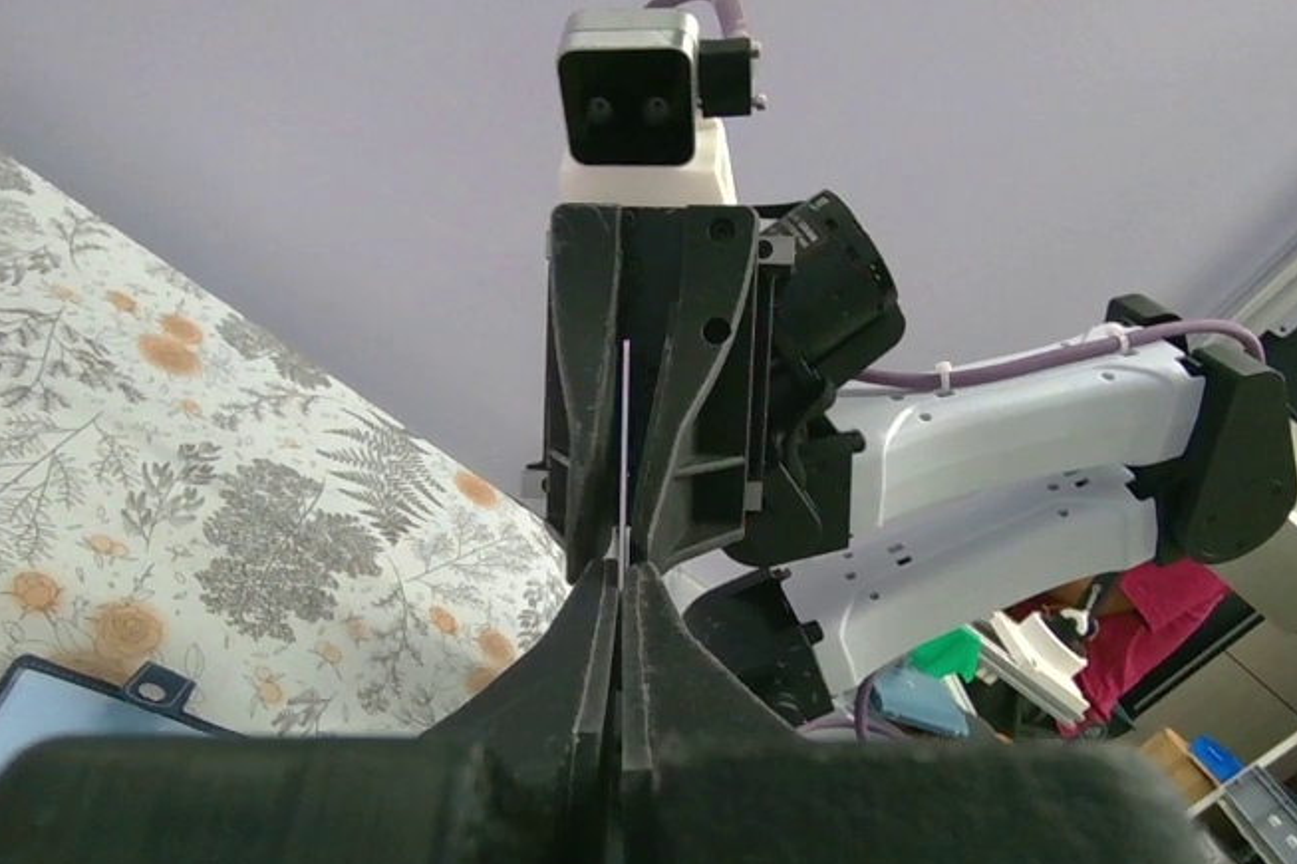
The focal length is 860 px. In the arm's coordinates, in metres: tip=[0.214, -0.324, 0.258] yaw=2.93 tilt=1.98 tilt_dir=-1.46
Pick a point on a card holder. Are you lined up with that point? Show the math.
Card holder: at (50, 704)
Spot straight below the gripper: below the picture
Gap right in the picture: about -0.099 m
Gap up in the picture: about 0.129 m
Picture right, in the arm's axes = (cos(yaw), sin(yaw)) = (cos(2.93), sin(2.93)) = (-0.978, 0.210)
Picture up, in the arm's axes = (-sin(yaw), cos(yaw)) = (-0.210, -0.978)
Move = gap right * picture right + gap up * picture up = -0.099 * (-0.978, 0.210) + 0.129 * (-0.210, -0.978) = (0.070, -0.147) m
Goal = tip + move = (0.214, -0.324) + (0.070, -0.147) = (0.284, -0.471) m
Distance to move = sqrt(0.070^2 + (-0.147)^2) = 0.163 m
Lined up (within 0.02 m)? 0.163 >= 0.02, so no
